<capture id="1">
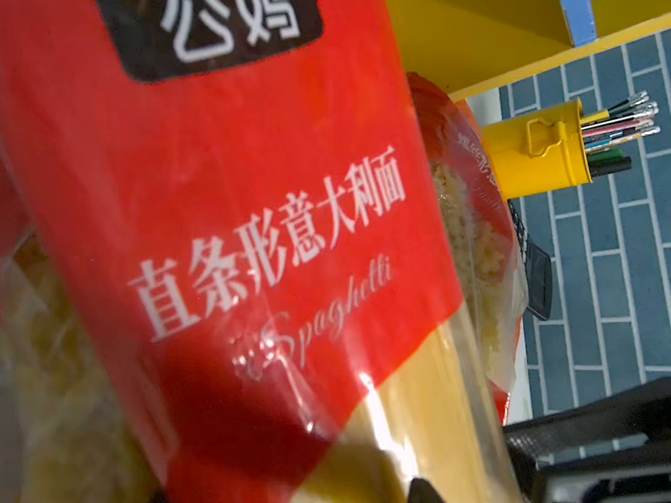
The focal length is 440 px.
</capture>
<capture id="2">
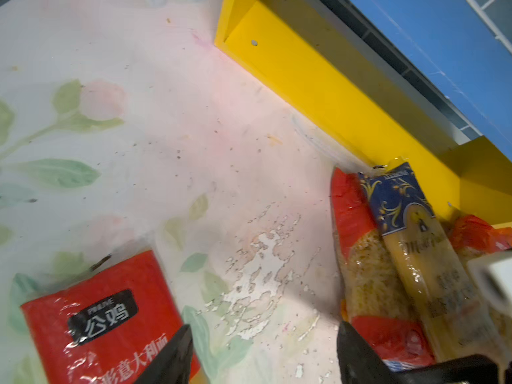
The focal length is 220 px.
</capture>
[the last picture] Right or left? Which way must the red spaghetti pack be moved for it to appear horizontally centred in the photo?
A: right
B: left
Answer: A
